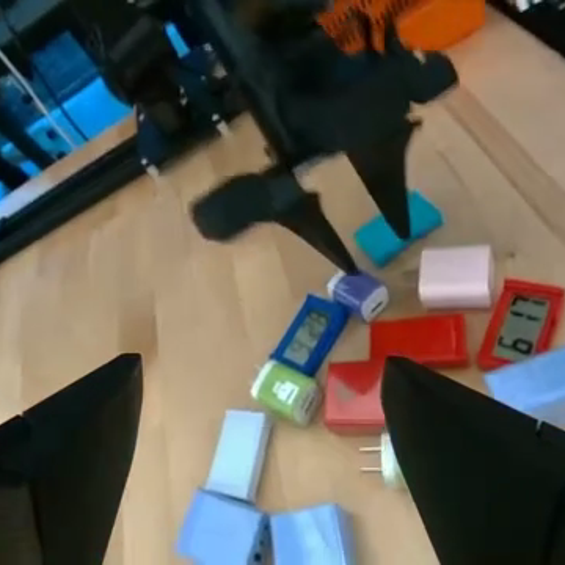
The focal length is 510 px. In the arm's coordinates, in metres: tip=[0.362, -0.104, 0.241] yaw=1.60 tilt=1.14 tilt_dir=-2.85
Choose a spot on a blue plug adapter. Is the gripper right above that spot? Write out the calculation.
Blue plug adapter: at (559, 385)
Spot straight below the gripper: below the image
Error right in the image ≈ 0.080 m
Error up in the image ≈ 0.079 m
Image right, in the arm's axes = (cos(yaw), sin(yaw)) = (cos(1.60), sin(1.60)) = (-0.029, 1.000)
Image up, in the arm's axes = (-sin(yaw), cos(yaw)) = (-1.000, -0.029)
Move = error right × image right + error up × image up = 0.080 × (-0.029, 1.000) + 0.079 × (-1.000, -0.029) = (-0.081, 0.078) m
New position = tip + move = (0.362, -0.104) + (-0.081, 0.078) = (0.281, -0.026) m
Distance to move = √((-0.081)² + 0.078²) = 0.112 m
Lined up (within 0.02 m)? 0.112 ≥ 0.02, so no
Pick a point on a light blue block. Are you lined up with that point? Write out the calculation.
Light blue block: at (311, 531)
Spot straight below the gripper: below the image
Error right in the image ≈ -0.073 m
Error up in the image ≈ 0.035 m
Image right, in the arm's axes = (cos(yaw), sin(yaw)) = (cos(1.60), sin(1.60)) = (-0.029, 1.000)
Image up, in the arm's axes = (-sin(yaw), cos(yaw)) = (-1.000, -0.029)
Move = error right × image right + error up × image up = -0.073 × (-0.029, 1.000) + 0.035 × (-1.000, -0.029) = (-0.033, -0.074) m
New position = tip + move = (0.362, -0.104) + (-0.033, -0.074) = (0.329, -0.178) m
Distance to move = √((-0.033)² + (-0.074)²) = 0.081 m
Lined up (within 0.02 m)? 0.081 ≥ 0.02, so no
